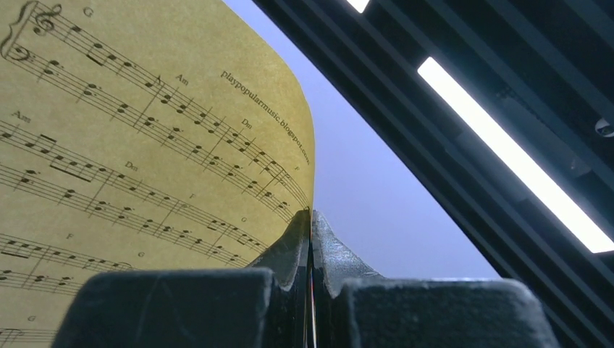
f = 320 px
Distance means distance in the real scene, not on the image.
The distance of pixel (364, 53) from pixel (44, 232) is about 174.5 centimetres.
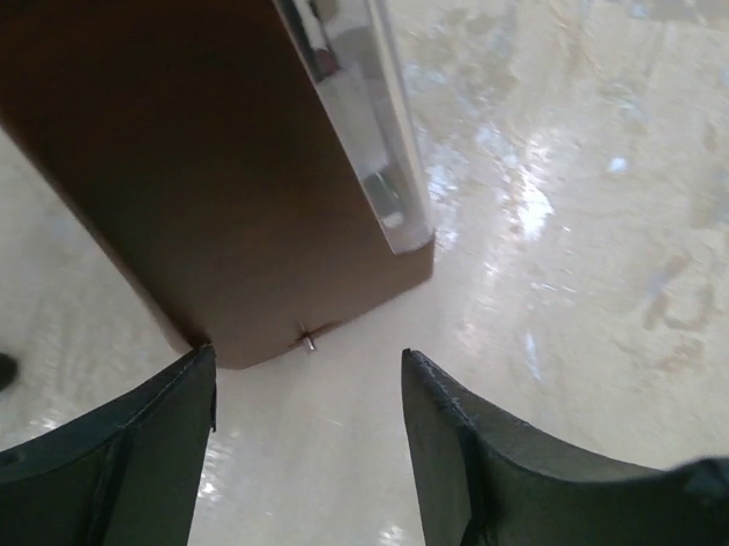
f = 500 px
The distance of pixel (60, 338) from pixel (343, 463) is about 14.3 centimetres.
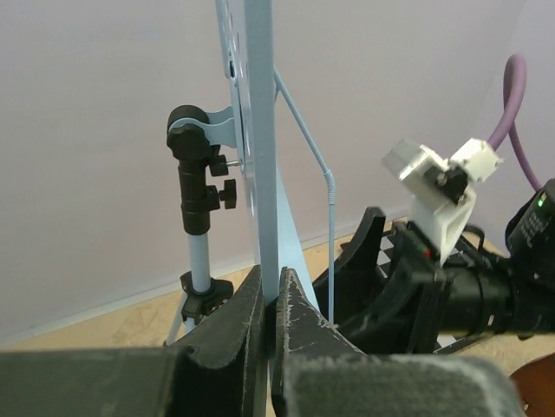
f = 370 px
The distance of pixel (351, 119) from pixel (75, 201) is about 51.5 centimetres.
